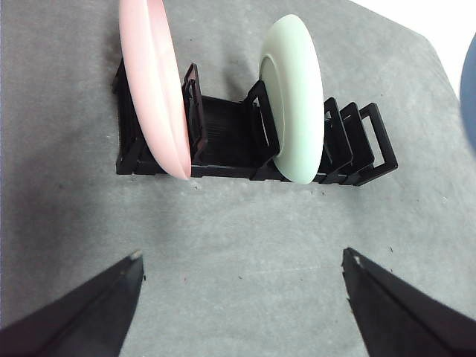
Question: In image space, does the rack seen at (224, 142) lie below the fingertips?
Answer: No.

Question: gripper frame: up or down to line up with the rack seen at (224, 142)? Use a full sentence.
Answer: In the gripper frame, pointing straight at the rack seen at (224, 142) requires the gripper to move down.

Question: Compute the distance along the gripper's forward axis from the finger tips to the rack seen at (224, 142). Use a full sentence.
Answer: The approach-axis offset between the TCP and the rack seen at (224, 142) is 34.3 centimetres.

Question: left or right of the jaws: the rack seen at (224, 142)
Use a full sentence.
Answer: The rack seen at (224, 142) lies to the gripper's left.

